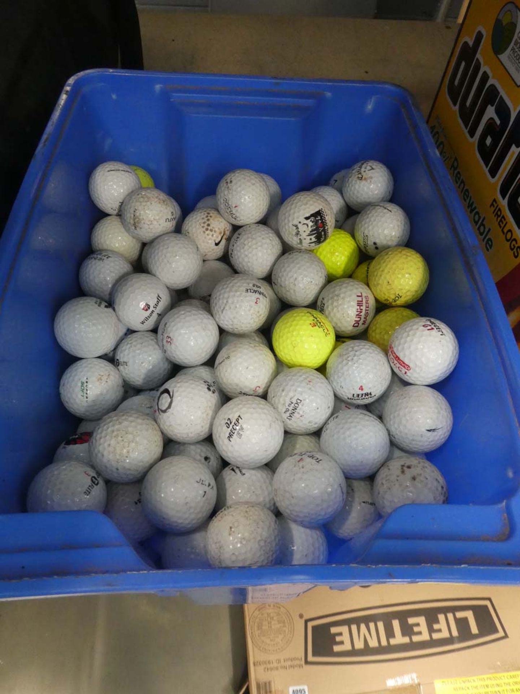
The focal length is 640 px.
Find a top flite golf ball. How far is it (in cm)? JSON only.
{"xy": [423, 351], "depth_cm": 39.5}
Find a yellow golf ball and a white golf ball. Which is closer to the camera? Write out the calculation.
Yellow golf ball: pixel (303, 338), depth ≈ 41.9 cm
White golf ball: pixel (66, 488), depth ≈ 36.2 cm
Depths: 36.2 < 41.9
Answer: white golf ball
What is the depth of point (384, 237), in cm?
46.4
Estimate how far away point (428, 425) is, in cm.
38.9
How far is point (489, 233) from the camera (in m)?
0.478
